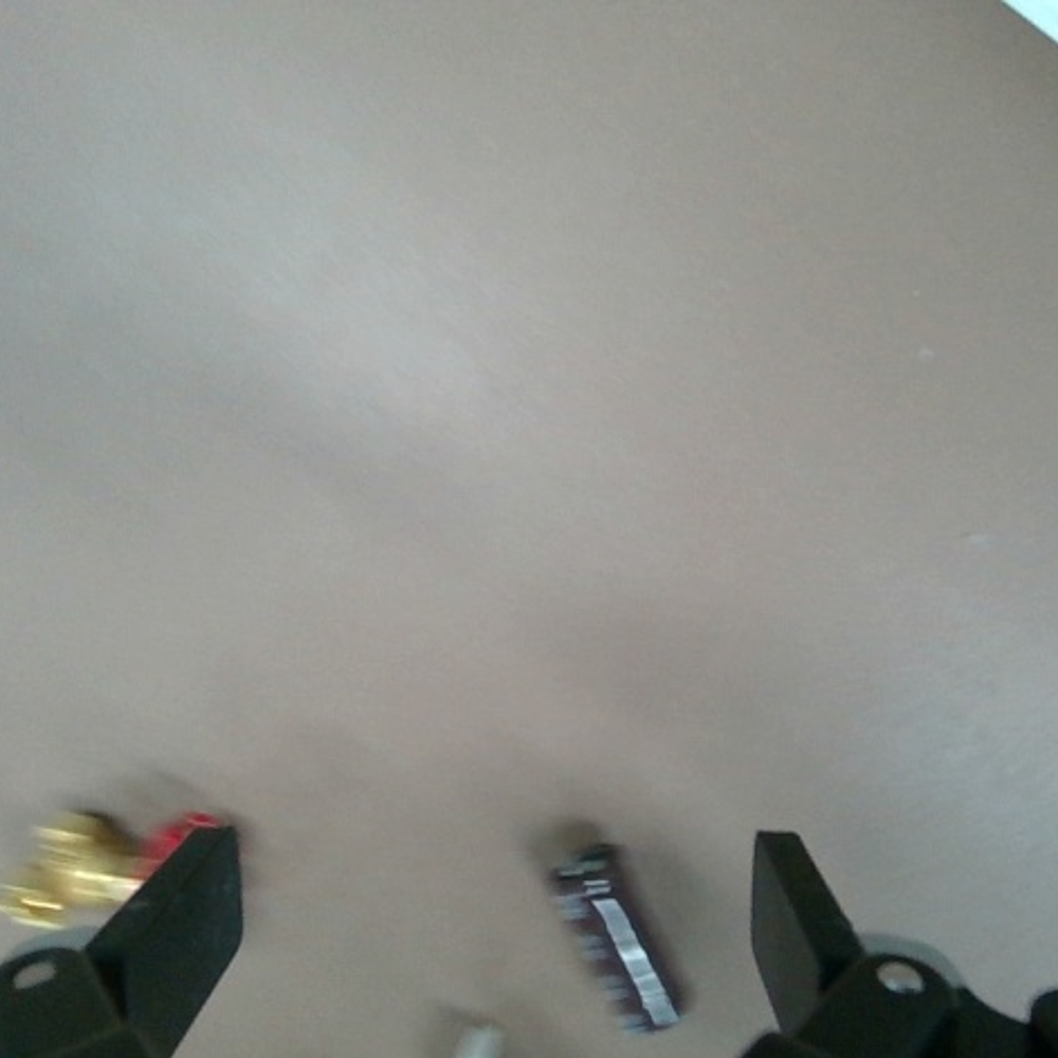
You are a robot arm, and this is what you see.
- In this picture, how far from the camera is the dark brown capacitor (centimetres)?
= 31.3
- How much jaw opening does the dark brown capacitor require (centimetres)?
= 2.6
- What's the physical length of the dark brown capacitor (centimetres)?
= 6.8
